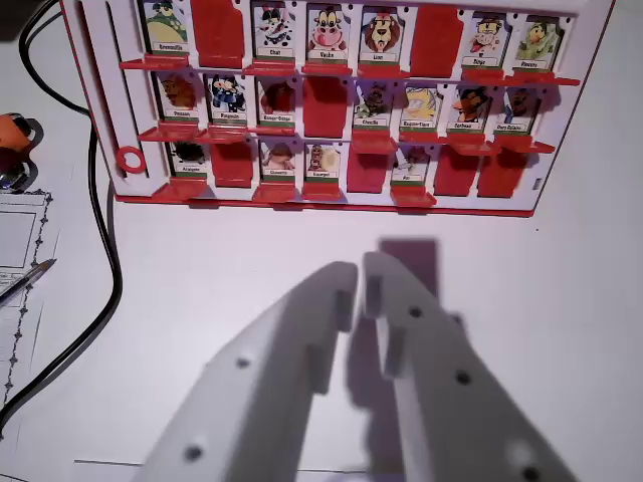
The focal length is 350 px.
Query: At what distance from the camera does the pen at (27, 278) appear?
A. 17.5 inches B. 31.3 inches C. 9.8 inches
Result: C
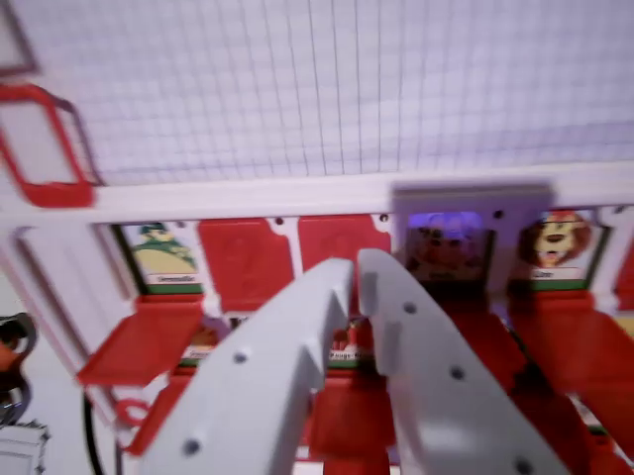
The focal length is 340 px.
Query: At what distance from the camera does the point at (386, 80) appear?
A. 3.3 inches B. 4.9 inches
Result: A
